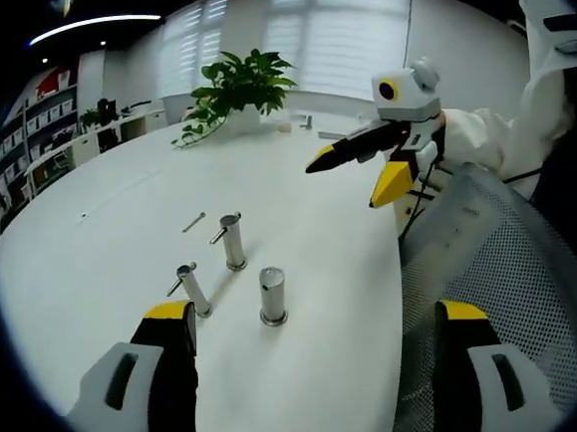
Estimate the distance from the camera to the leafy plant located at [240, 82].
601 millimetres
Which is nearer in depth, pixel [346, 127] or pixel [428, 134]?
Pixel [428, 134]
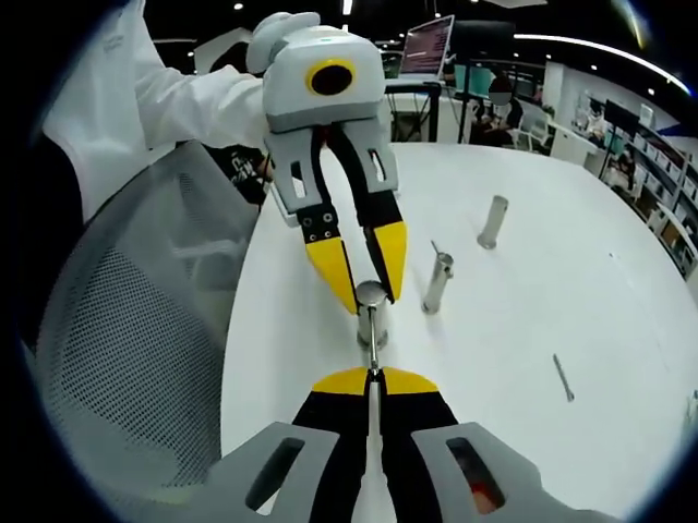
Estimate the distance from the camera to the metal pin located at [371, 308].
134 millimetres
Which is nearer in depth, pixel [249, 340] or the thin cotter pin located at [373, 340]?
The thin cotter pin located at [373, 340]
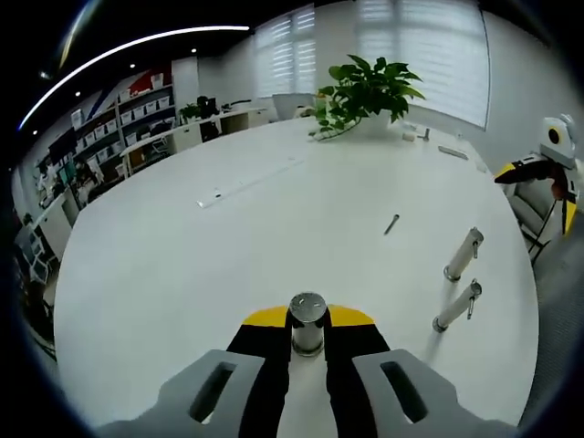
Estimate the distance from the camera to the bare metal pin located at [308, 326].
100 millimetres
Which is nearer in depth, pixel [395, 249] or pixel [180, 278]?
Pixel [180, 278]
